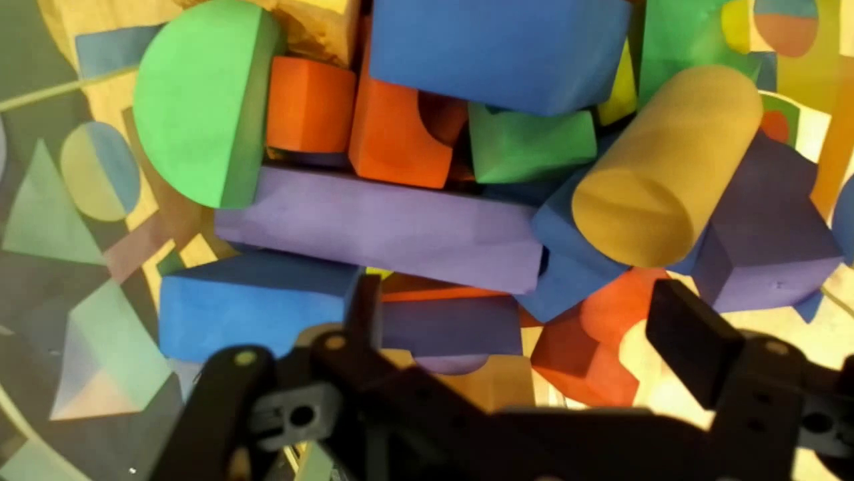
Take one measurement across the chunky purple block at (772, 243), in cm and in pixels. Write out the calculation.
Actual span ≈ 6.6 cm
Endpoints: (735, 311), (816, 165)
Apparent span = √((816 − 735)² + (311 − 165)²) = 167 px
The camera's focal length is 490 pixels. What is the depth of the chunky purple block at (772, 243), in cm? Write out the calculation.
Depth = focal length × actual span ÷ apparent span = 490 × 6.6 ÷ 167 = 19.4 cm
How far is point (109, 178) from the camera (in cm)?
18.9
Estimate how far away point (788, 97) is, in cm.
21.1
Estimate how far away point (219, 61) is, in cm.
18.5
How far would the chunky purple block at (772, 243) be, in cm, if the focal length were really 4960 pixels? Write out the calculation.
Depth = focal length × actual span ÷ apparent span = 4960 × 6.6 ÷ 167 = 196.0 cm
